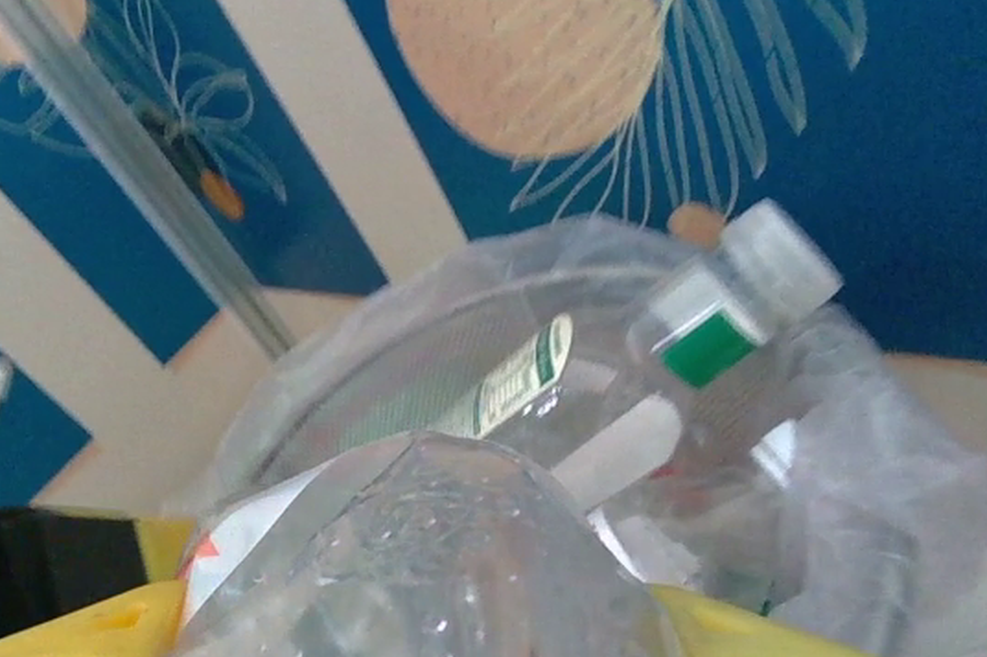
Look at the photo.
[request] Imagine someone sliding the white cap at (768, 247) over to the bottle at (555, 403). Right or left, in the image?
Options: right | left
[reply] left
[request] To get to the bottle at (555, 403), does the white cap at (768, 247) need to travel up or down in the frame?
Options: down | up
[reply] down
